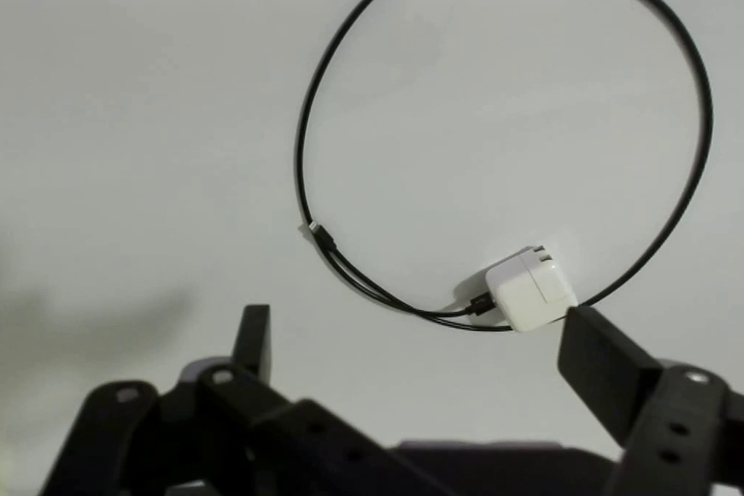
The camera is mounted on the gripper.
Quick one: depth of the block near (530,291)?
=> Estimated at 355 millimeters.
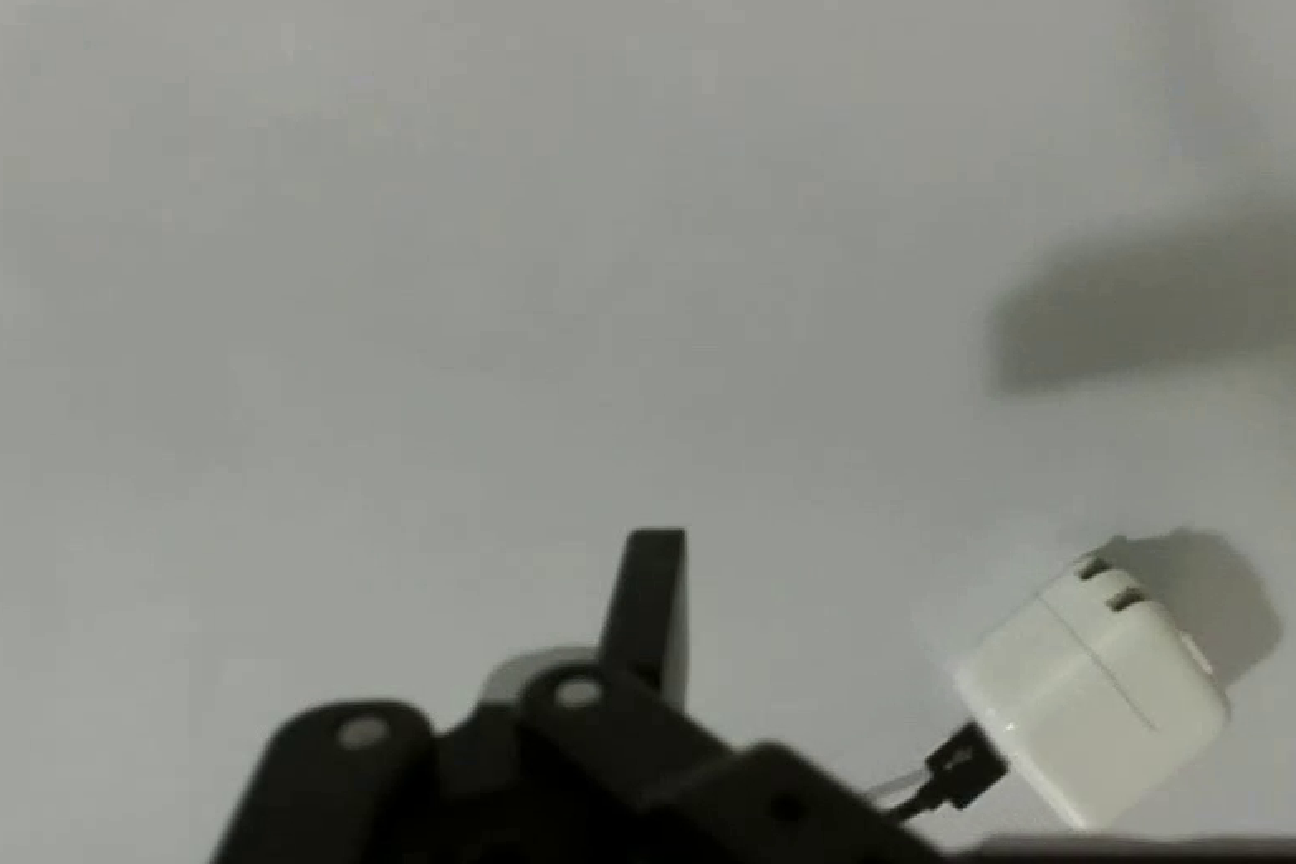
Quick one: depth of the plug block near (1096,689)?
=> Estimated at 275 millimeters.
